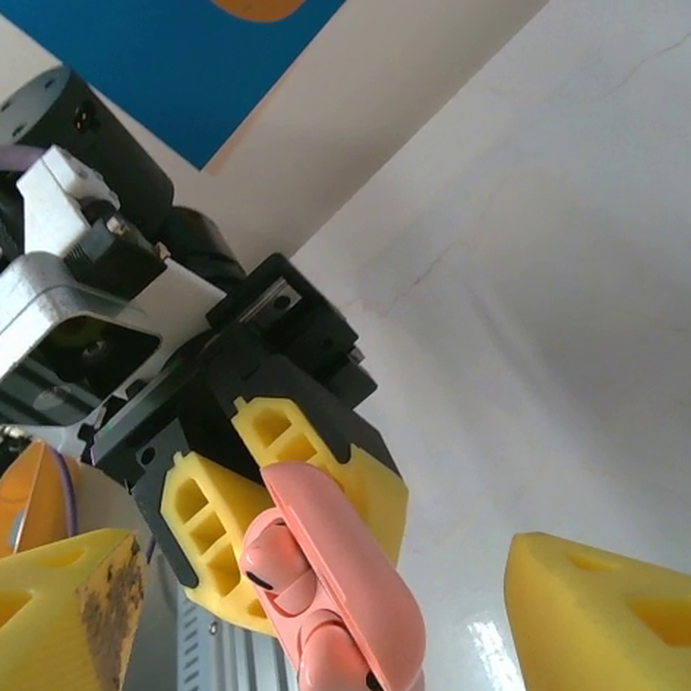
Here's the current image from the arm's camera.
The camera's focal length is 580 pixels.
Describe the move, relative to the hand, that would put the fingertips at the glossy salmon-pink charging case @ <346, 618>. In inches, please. It needs 0.2 inches to the right, 1.1 inches down and 0.4 inches forward.
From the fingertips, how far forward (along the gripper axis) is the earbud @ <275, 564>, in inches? 1.2 inches.
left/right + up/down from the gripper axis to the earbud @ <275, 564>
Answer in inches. In the end effector's frame, pointing the fingers straight at the earbud @ <275, 564> calls for a shift of 0.4 inches to the left and 1.3 inches down.
